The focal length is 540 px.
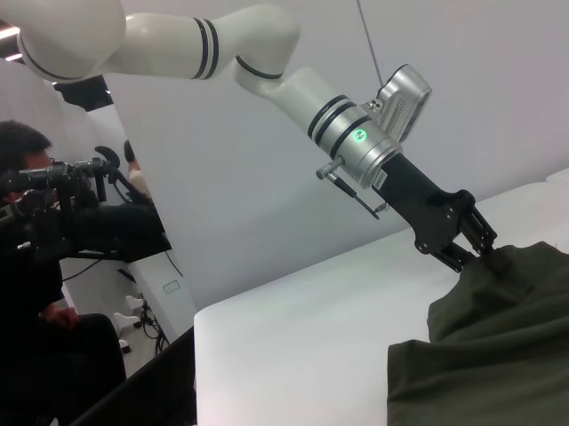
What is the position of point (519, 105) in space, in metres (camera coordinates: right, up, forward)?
(0.384, 0.183, 0.908)

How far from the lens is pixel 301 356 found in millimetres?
555

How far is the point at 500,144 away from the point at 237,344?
565 millimetres

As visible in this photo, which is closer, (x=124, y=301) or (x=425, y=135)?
(x=425, y=135)

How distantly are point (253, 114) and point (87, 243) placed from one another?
103.0 cm

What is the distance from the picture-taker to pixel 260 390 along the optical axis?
0.516 m

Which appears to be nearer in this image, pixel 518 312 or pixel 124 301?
pixel 518 312

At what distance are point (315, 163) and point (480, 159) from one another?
0.282 meters

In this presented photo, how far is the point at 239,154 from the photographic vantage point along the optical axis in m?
0.851

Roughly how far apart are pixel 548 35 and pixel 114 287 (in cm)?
361.6

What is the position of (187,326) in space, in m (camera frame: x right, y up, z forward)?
(-0.337, -0.367, 1.771)

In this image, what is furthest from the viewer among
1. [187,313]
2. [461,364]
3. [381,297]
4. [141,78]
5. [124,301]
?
[124,301]

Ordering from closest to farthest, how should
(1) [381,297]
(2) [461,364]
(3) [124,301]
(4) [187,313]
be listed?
(2) [461,364] < (1) [381,297] < (4) [187,313] < (3) [124,301]

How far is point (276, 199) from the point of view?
2.851ft

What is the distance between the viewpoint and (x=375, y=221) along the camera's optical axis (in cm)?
90.1

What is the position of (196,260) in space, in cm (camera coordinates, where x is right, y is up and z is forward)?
(-14.9, -7.4, 86.4)

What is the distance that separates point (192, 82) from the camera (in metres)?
0.825

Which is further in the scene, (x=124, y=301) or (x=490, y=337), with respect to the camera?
(x=124, y=301)

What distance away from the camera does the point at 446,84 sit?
885mm

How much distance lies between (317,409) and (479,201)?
586 mm

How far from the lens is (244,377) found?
1.813ft

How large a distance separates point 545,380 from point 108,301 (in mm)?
3699

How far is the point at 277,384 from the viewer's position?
20.23 inches
